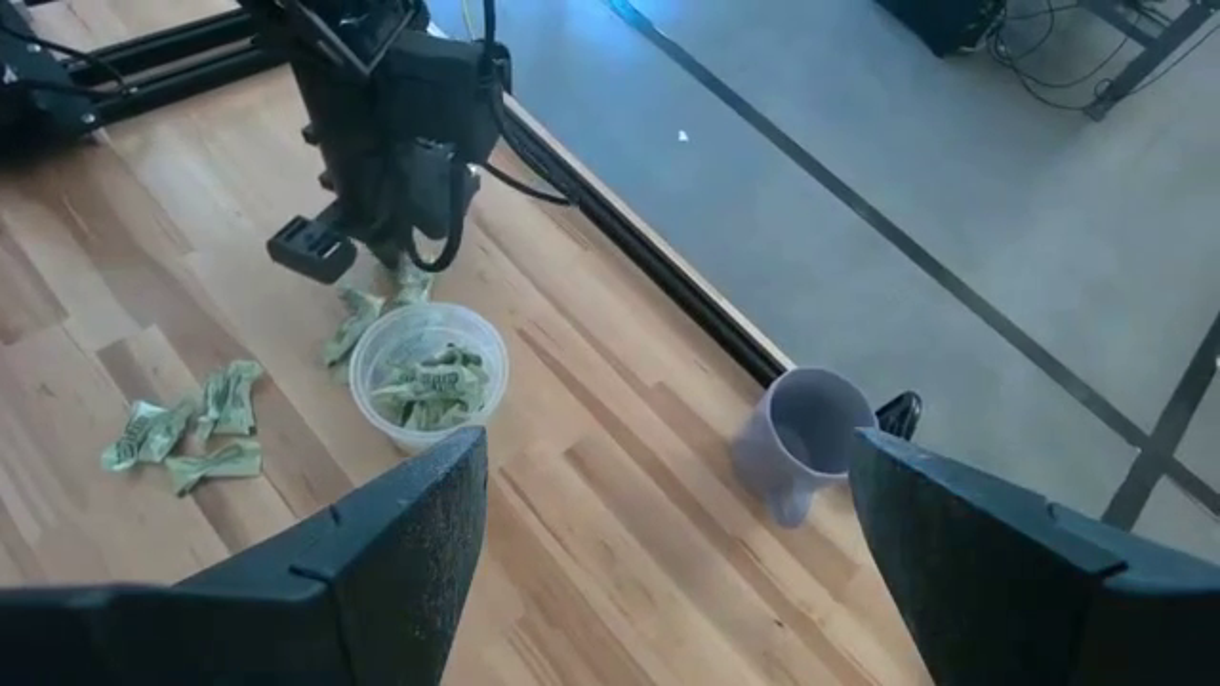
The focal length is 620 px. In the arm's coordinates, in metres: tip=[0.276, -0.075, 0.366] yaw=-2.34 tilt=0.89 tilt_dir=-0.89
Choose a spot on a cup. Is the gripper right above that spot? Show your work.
Cup: at (803, 427)
Spot straight below the gripper: (556, 637)
Gap right in the image ≈ 0.190 m
Gap up in the image ≈ 0.156 m
Image right, in the arm's axes = (cos(yaw), sin(yaw)) = (cos(-2.34), sin(-2.34)) = (-0.696, -0.718)
Image up, in the arm's axes = (-sin(yaw), cos(yaw)) = (0.718, -0.696)
Move = gap right · image right + gap up · image up = 0.190 · (-0.696, -0.718) + 0.156 · (0.718, -0.696) = (-0.020, -0.245) m
Goal = tip + move = (0.276, -0.075) + (-0.020, -0.245) = (0.256, -0.320) m
Length of the move = √((-0.020)² + (-0.245)²) = 0.246 m
Lined up (within 0.02 m)? 0.246 ≥ 0.02, so no
